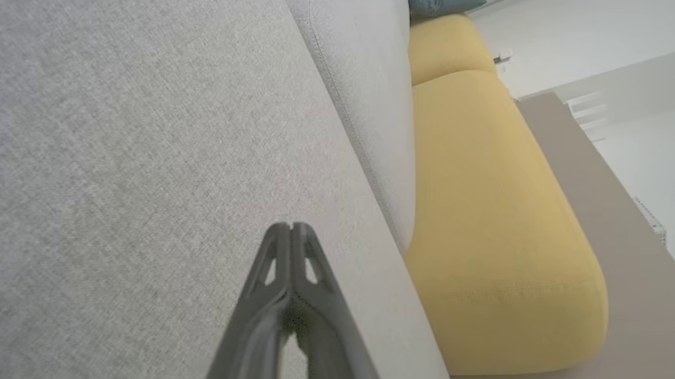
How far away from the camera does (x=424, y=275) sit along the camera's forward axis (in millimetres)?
833

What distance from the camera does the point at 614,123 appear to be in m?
1.918

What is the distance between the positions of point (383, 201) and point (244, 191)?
549 millimetres

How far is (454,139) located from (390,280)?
0.908 metres

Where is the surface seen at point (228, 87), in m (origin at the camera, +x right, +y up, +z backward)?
(-0.063, 0.059, -0.217)

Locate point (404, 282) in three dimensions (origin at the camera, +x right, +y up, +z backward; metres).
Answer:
(0.081, -0.115, -0.485)

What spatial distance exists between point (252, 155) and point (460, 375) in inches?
36.87

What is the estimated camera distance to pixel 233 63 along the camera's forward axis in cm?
23.1

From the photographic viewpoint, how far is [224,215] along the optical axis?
187 millimetres

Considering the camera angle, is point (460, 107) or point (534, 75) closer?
point (460, 107)

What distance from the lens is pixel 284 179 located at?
0.252m

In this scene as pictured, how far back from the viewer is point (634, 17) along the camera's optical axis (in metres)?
2.114

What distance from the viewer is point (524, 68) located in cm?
212.4

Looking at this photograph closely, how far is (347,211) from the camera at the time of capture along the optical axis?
343 millimetres

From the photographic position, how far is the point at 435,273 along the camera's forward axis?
32.63 inches

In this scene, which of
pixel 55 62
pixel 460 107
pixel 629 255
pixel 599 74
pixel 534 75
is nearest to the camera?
pixel 55 62

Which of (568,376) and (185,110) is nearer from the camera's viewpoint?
(185,110)

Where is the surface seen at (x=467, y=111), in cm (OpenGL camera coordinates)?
(42.6, 26.0, -134.0)

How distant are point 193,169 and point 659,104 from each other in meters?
2.280

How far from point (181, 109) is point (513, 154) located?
105.9 cm

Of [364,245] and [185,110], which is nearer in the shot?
[185,110]

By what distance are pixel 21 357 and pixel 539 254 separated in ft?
2.753

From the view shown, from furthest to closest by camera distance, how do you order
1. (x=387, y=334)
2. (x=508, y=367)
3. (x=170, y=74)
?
(x=508, y=367) > (x=387, y=334) > (x=170, y=74)
